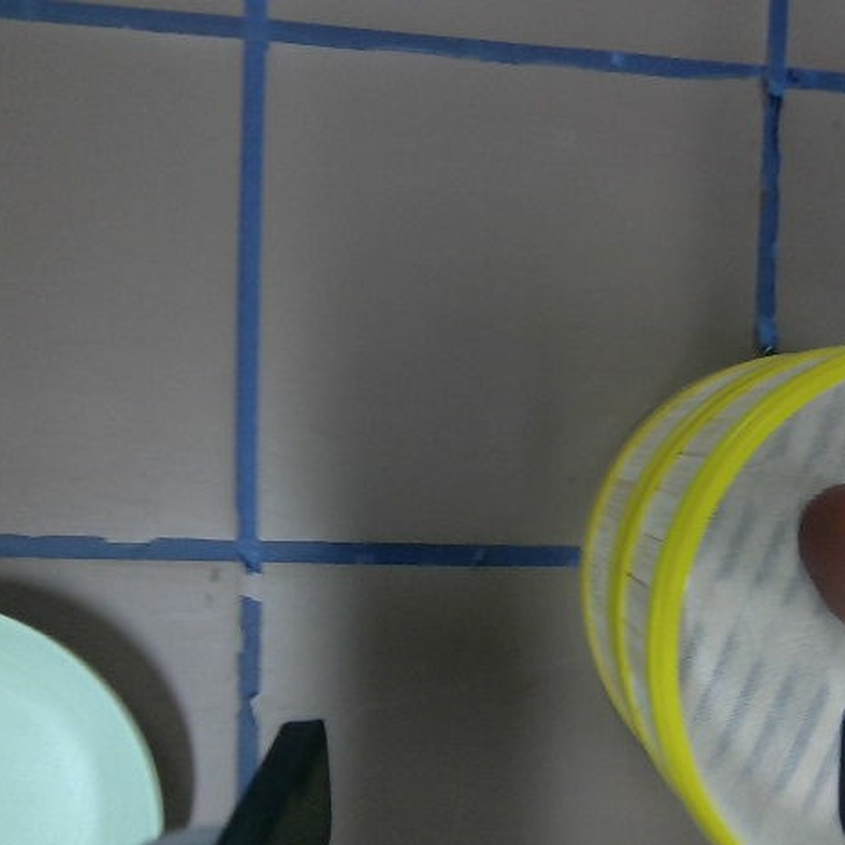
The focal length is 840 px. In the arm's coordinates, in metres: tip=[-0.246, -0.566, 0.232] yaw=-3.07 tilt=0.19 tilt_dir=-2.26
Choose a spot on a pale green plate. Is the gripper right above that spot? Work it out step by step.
Pale green plate: at (44, 782)
Where the gripper would land: (479, 570)
Gap right in the image ~ -0.196 m
Gap up in the image ~ -0.088 m
Image right, in the arm's axes = (cos(yaw), sin(yaw)) = (cos(-3.07), sin(-3.07)) = (-0.997, -0.072)
Image up, in the arm's axes = (-sin(yaw), cos(yaw)) = (0.072, -0.997)
Move = gap right * image right + gap up * image up = -0.196 * (-0.997, -0.072) + (-0.088) * (0.072, -0.997) = (0.189, 0.102) m
Target = tip + move = (-0.246, -0.566) + (0.189, 0.102) = (-0.057, -0.464) m
Distance to move = sqrt(0.189**2 + 0.102**2) = 0.215 m
Lined up (within 0.02 m)? 0.215 >= 0.02, so no
